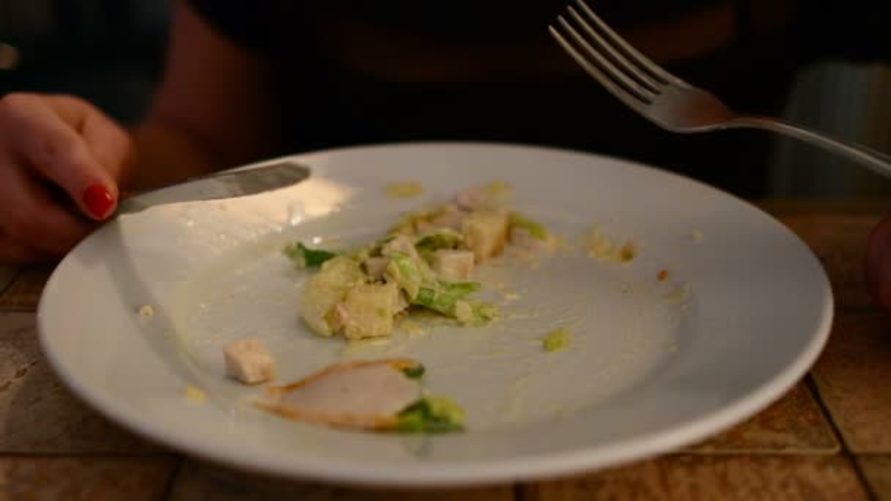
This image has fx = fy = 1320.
What's the biggest dimension of the round dinner plate at x=513, y=390 (millimeters)?
275 millimeters.

Please compare the chicken piece at x=349, y=394 and the knife blade at x=220, y=186 and say which is nearer to the camera.
The chicken piece.

Say how far the round dinner plate at x=513, y=390 is from the knife blade at x=220, y=186. (in millimeters)
159 millimeters.

